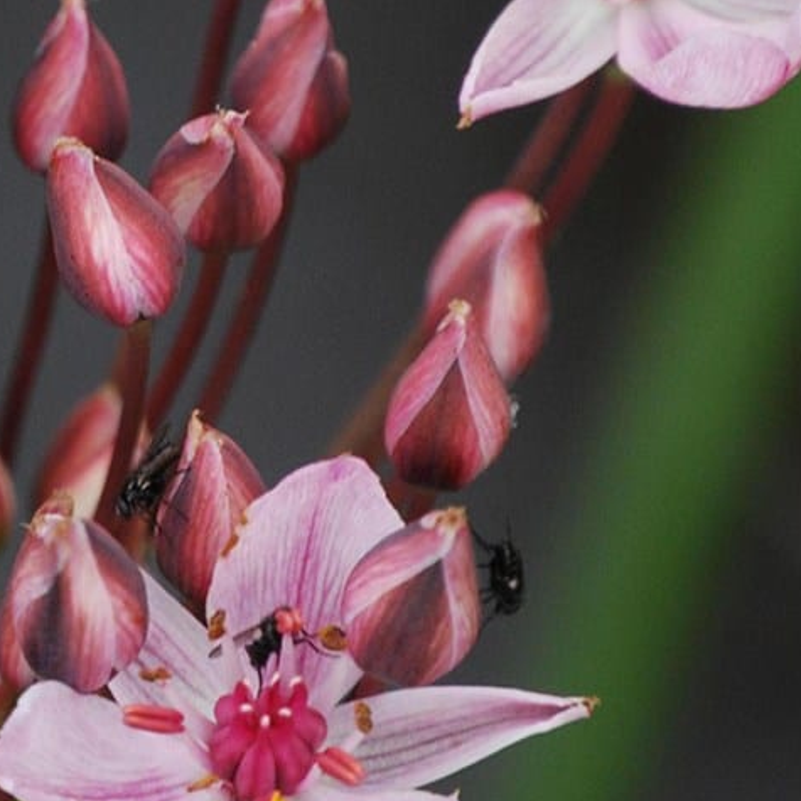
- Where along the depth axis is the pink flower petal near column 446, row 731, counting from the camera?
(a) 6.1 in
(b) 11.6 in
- a
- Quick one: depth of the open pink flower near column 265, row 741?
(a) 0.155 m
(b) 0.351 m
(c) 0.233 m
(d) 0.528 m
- a
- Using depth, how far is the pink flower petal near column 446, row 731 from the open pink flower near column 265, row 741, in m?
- 0.008 m
